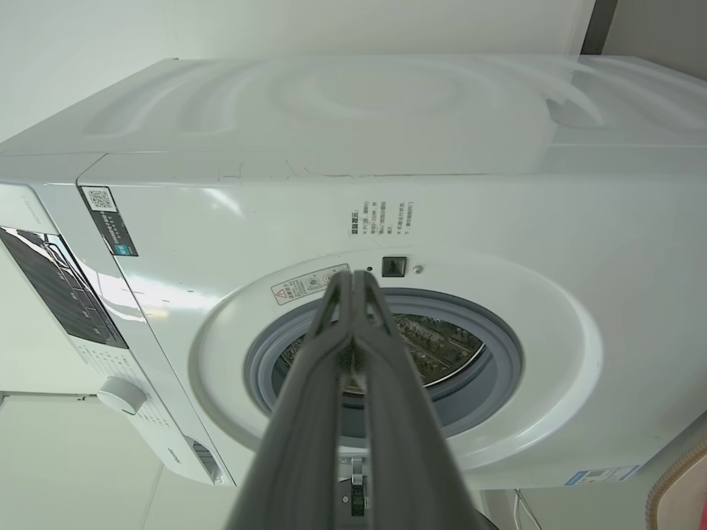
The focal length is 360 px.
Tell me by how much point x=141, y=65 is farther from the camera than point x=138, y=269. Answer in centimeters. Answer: 40.3 centimetres
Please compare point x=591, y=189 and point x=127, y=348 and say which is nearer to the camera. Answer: point x=591, y=189
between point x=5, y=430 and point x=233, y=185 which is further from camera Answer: point x=5, y=430
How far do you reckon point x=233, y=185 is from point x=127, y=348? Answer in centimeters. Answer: 25.3 centimetres
